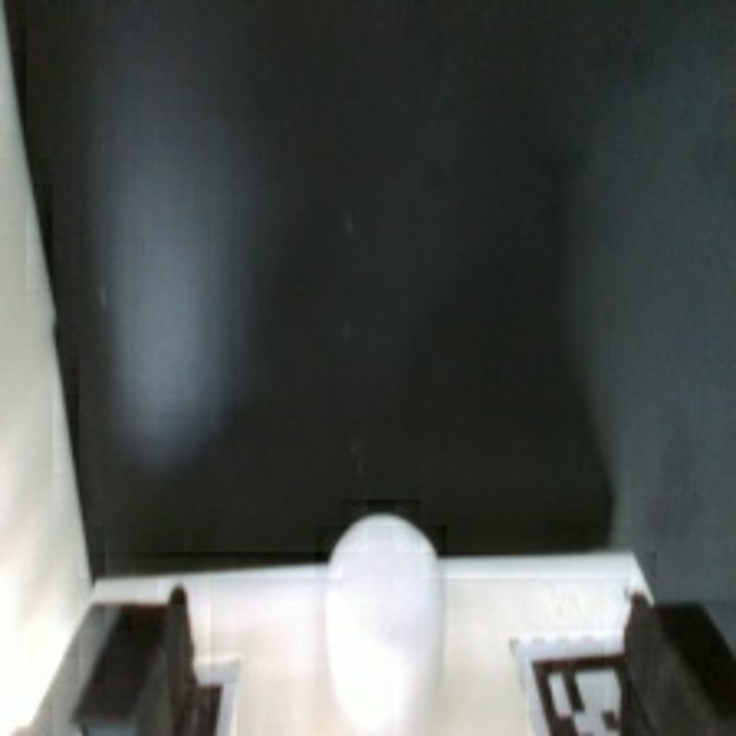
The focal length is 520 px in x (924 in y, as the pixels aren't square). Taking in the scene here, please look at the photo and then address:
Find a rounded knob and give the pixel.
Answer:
(386, 602)

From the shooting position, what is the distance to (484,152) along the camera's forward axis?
93mm

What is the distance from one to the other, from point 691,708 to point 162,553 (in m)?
0.095

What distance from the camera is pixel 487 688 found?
90mm

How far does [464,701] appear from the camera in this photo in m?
0.089

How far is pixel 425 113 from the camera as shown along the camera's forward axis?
0.090m

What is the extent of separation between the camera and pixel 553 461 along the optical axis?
0.110 m

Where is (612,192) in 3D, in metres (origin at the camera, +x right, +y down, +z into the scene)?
(0.044, -0.018, 0.096)

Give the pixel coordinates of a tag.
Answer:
(593,691)

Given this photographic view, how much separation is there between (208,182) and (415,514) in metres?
0.056

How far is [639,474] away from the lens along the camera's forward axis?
11.3 cm

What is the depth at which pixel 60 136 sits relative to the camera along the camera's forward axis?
8.7 cm

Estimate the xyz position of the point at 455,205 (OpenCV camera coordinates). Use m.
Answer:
(0.015, -0.016, 0.095)

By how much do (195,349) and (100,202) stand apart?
2.1cm

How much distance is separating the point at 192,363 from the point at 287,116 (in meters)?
0.032

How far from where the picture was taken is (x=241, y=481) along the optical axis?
0.106 metres
